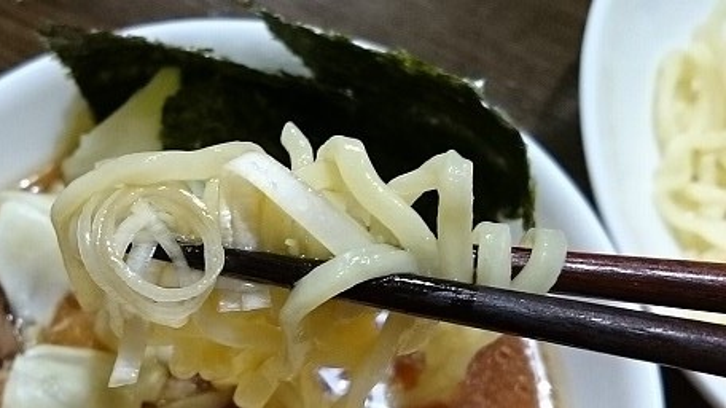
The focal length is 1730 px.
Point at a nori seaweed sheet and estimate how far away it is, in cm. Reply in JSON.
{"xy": [316, 102], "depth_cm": 33.7}
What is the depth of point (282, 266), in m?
0.269
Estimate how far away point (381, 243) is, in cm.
27.1
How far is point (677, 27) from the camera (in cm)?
37.4
